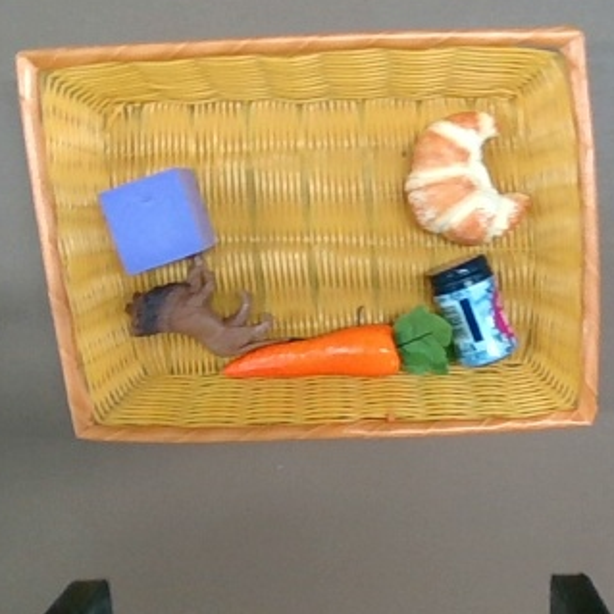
> To move the small brown figurine at column 172, row 308 toward the frame edge it is already nearest, should the wrist yaw left or right?
A: right
B: left
A
> If a lid made to fit the yellow basket at column 295, row 129 were put over the purple cube at column 158, row 222, would it be too small?
A: no
B: yes
A
